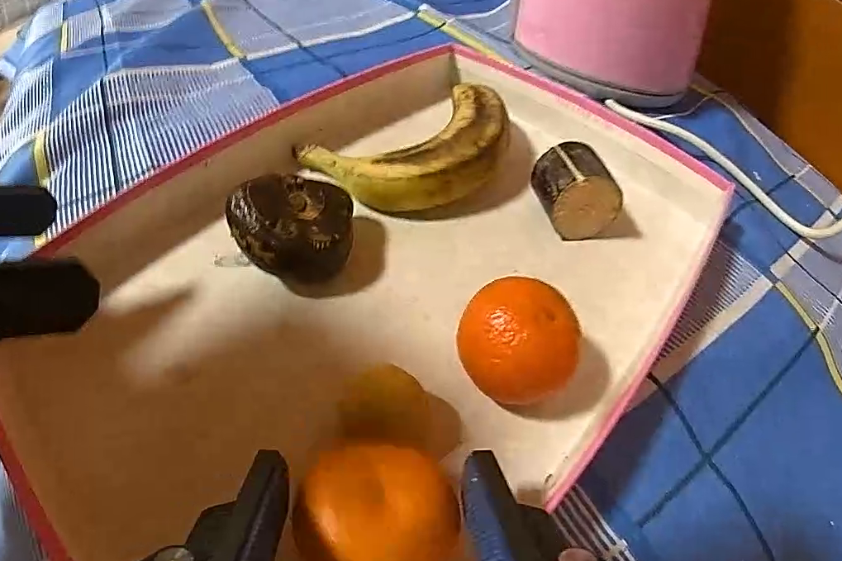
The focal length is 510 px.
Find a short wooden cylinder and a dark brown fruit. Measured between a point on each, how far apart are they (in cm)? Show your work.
Short wooden cylinder: at (576, 189), depth ≈ 18.9 cm
Dark brown fruit: at (291, 226), depth ≈ 17.3 cm
Gap in the image plane ≈ 11.2 cm
Depth gap = 18.9 - 17.3 = 1.6 cm
Straight-line distance = √(gap in the image plane² + depth gap²) = √(11.2² + 1.6²) = 11.3 cm
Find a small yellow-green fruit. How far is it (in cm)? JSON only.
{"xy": [386, 400], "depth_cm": 14.1}
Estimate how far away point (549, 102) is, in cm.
25.1
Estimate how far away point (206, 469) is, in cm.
14.9
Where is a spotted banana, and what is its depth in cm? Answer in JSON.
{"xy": [427, 156], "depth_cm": 20.4}
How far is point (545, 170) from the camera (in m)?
0.199
